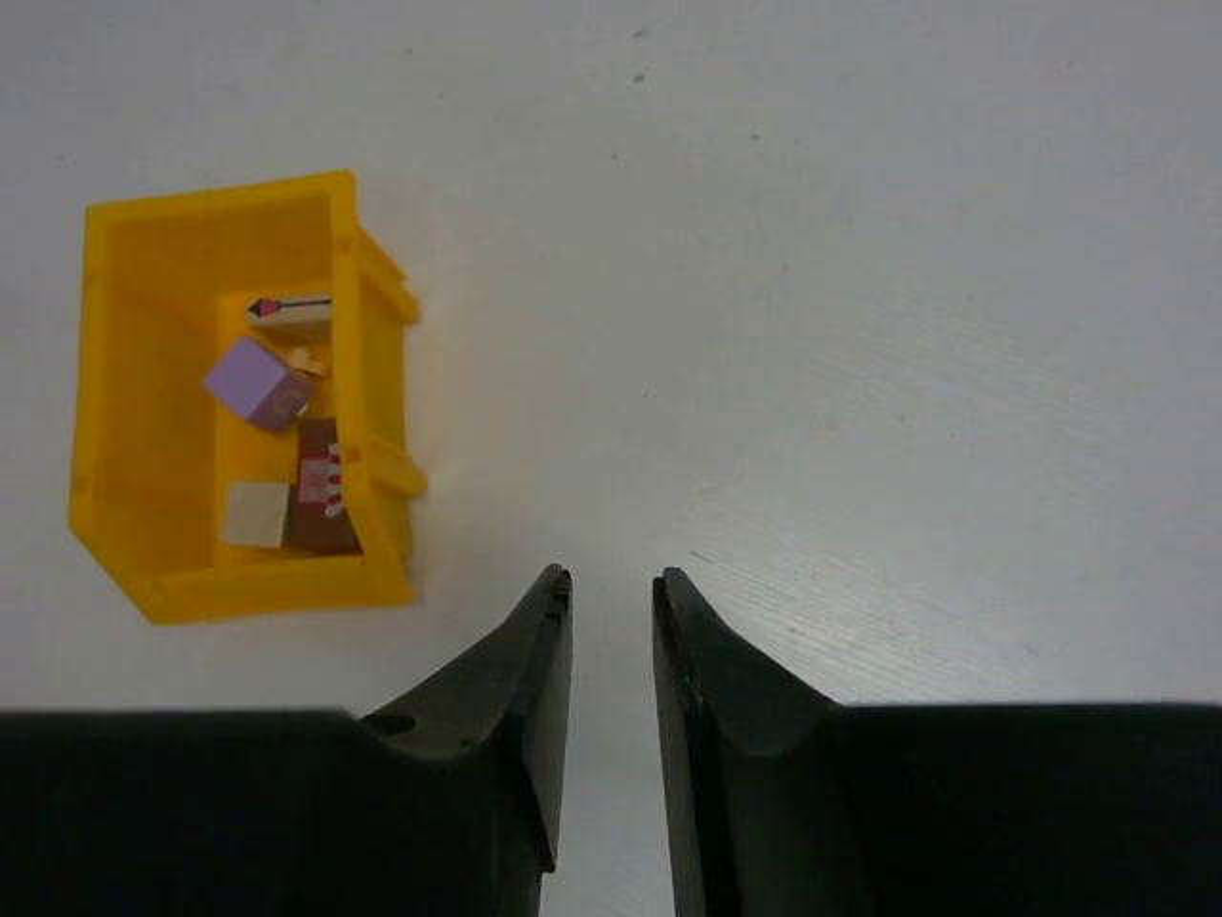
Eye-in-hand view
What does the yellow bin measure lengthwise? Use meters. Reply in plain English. Roughly 0.184 m.
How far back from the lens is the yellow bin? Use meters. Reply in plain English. About 0.356 m.
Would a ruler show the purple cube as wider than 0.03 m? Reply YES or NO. YES.
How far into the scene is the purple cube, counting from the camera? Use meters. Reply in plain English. Estimated at 0.332 m.
